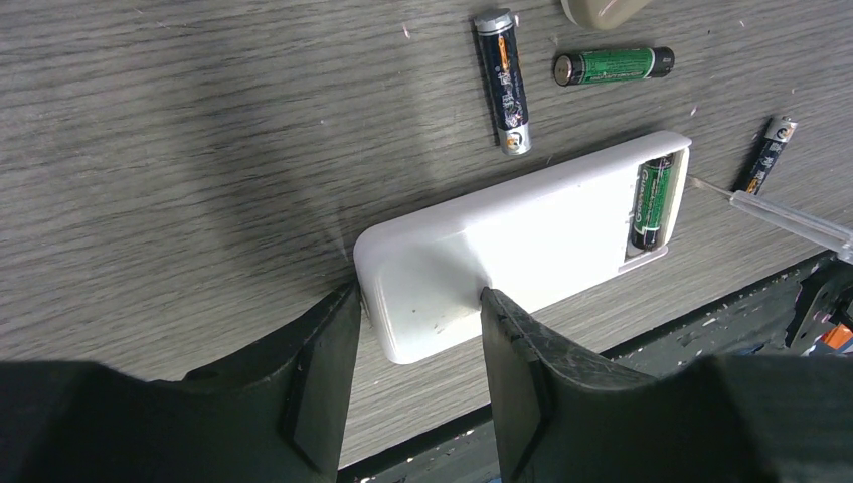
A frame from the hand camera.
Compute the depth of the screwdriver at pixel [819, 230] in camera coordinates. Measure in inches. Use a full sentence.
The picture puts the screwdriver at pixel [819, 230] at a depth of 5.8 inches.
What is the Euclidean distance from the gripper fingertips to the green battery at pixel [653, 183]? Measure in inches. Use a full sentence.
The gap from the gripper tips to the green battery at pixel [653, 183] is around 4.0 inches.
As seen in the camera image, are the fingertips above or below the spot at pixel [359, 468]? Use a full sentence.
The fingertips appear above the spot at pixel [359, 468] in the camera image.
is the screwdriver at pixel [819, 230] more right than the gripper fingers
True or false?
true
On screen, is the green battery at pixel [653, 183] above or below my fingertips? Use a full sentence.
The green battery at pixel [653, 183] appears above the fingertips in the frame.
